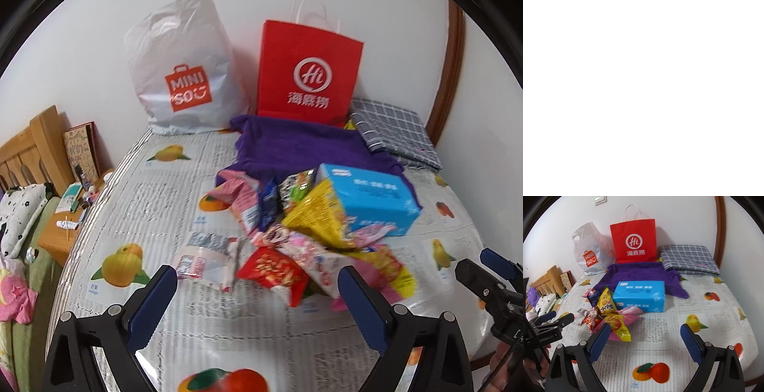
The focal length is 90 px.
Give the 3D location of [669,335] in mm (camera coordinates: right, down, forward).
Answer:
(63, 96, 221)

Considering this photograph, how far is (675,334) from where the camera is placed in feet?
0.727

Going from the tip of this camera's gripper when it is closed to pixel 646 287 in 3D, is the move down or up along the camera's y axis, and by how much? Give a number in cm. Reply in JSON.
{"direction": "up", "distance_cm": 6.8}

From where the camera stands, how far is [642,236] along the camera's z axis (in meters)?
0.385

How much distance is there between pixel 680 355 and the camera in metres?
0.180

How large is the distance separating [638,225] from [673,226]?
0.246 meters

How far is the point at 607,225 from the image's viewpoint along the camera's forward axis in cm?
42.4

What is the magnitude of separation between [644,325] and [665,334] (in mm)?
62

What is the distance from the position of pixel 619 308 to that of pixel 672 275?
0.258m

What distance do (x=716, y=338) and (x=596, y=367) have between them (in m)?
0.335

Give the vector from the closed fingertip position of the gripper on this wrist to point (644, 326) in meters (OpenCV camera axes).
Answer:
(-0.004, 0.041, 0.119)

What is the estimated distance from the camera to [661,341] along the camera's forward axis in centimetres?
21.2

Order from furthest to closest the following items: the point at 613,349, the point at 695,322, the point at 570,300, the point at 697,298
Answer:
1. the point at 570,300
2. the point at 697,298
3. the point at 695,322
4. the point at 613,349

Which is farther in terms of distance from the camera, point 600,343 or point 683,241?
point 683,241

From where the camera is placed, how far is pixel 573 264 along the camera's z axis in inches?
24.02

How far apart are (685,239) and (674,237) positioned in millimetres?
84

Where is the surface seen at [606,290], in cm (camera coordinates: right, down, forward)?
(-11.4, -2.3, 25.6)

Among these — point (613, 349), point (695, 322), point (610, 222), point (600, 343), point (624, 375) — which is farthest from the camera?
point (610, 222)

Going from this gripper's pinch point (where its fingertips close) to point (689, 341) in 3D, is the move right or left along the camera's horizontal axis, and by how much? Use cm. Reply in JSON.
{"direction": "right", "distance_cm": 4.7}

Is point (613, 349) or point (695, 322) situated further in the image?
point (695, 322)

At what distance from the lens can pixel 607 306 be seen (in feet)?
0.768

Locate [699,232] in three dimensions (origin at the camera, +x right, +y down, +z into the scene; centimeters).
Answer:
(36.1, -44.4, 42.6)

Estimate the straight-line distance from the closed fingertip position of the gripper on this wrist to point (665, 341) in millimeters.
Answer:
118

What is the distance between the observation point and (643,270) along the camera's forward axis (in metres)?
0.473

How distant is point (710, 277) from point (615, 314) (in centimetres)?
48.9

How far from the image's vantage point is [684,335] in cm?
10.3

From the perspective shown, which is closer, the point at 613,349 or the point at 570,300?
the point at 613,349
